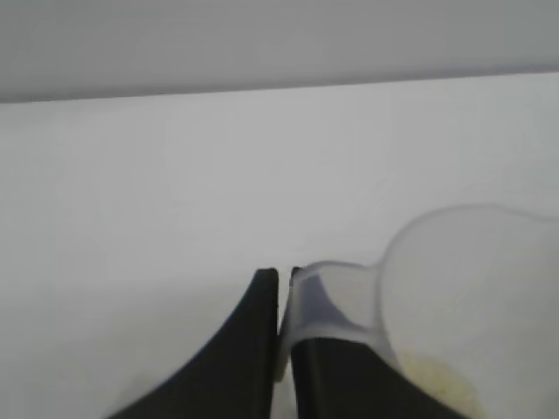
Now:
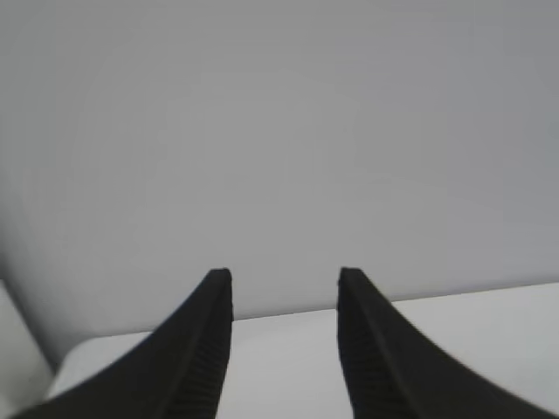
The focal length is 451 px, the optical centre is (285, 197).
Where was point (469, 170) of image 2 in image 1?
out of view
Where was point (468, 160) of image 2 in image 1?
out of view
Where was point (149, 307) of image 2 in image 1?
out of view
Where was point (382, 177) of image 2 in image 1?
out of view
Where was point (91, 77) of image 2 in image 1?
out of view
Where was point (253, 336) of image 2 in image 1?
out of view
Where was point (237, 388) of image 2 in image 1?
out of view
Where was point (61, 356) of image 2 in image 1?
out of view
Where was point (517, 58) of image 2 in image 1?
out of view
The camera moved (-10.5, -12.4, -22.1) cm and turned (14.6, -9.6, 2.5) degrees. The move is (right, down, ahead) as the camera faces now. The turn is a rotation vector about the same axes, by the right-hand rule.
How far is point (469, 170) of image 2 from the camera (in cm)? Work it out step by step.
In image 1: out of view, so can't triangulate
Depth ≈ 49.6 cm
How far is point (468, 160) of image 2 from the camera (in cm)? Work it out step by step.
In image 1: out of view, so can't triangulate
Depth ≈ 48.8 cm
